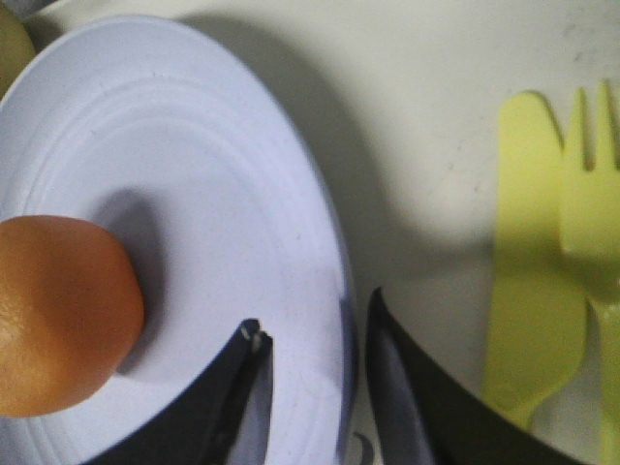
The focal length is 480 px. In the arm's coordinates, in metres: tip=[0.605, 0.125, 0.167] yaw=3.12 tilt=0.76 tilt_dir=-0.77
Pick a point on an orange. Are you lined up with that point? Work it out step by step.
Orange: at (58, 310)
Spot straight below the gripper: (351, 345)
Error right in the picture ≈ -0.089 m
Error up in the picture ≈ 0.010 m
Picture right, in the arm's axes = (cos(yaw), sin(yaw)) = (cos(3.12), sin(3.12)) = (-1.000, 0.022)
Picture up, in the arm's axes = (-sin(yaw), cos(yaw)) = (-0.022, -1.000)
Move = error right × picture right + error up × picture up = -0.089 × (-1.000, 0.022) + 0.010 × (-0.022, -1.000) = (0.089, -0.012) m
Target = tip + move = (0.605, 0.125) + (0.089, -0.012) = (0.694, 0.113) m
Distance to move = √(0.089² + (-0.012)²) = 0.090 m
Lined up (within 0.02 m)? 0.090 ≥ 0.02, so no
